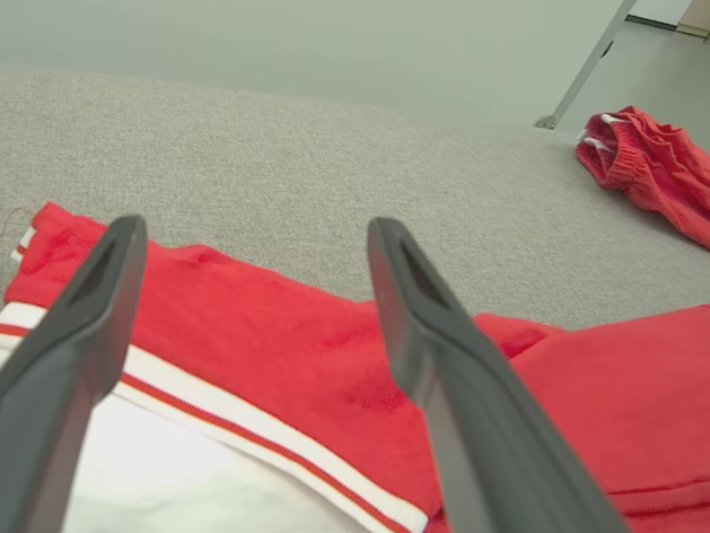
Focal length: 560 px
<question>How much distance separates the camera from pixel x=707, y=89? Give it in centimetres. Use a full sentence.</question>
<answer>Pixel x=707, y=89 appears at a camera distance of 287.5 cm.</answer>
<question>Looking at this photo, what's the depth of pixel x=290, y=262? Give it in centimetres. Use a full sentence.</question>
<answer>Pixel x=290, y=262 appears at a camera distance of 28.2 cm.</answer>
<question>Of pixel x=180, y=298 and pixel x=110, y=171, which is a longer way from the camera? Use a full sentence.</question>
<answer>Ranking pixel x=180, y=298 and pixel x=110, y=171 by depth, the farther comes out as pixel x=110, y=171.</answer>
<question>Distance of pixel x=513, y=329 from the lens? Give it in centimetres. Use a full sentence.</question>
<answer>Pixel x=513, y=329 sits 28.1 cm from the camera.</answer>
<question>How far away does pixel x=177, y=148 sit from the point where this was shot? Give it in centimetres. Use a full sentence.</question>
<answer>The range from the camera to pixel x=177, y=148 is 32.3 cm.</answer>
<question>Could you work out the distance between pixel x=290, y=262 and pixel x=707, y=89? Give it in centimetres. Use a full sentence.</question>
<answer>Taking depth into account, pixel x=290, y=262 and pixel x=707, y=89 are 320.9 cm apart.</answer>
